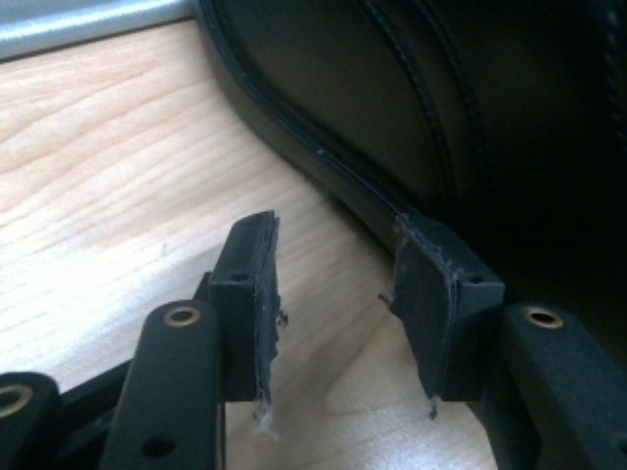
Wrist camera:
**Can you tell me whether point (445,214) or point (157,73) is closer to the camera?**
point (445,214)

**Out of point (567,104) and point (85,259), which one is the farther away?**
point (85,259)

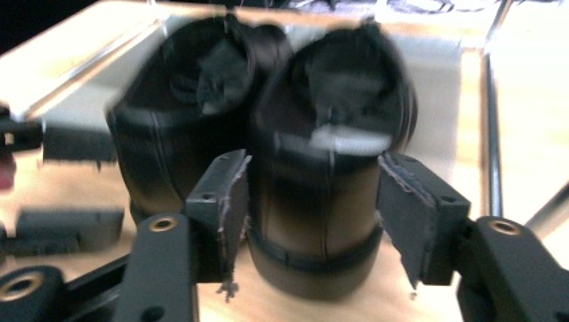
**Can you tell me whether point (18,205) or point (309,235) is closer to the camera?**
point (309,235)

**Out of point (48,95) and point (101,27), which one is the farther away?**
point (101,27)

